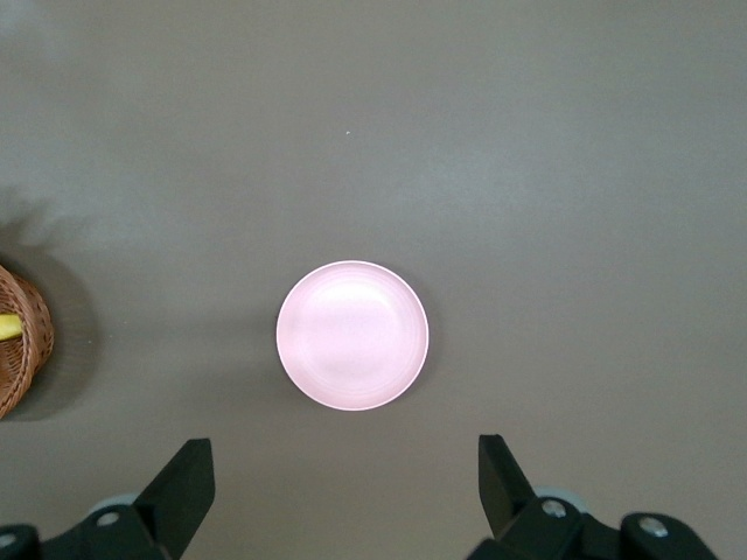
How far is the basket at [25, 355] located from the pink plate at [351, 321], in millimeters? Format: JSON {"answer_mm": 402}
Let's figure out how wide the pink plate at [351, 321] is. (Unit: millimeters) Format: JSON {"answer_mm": 194}
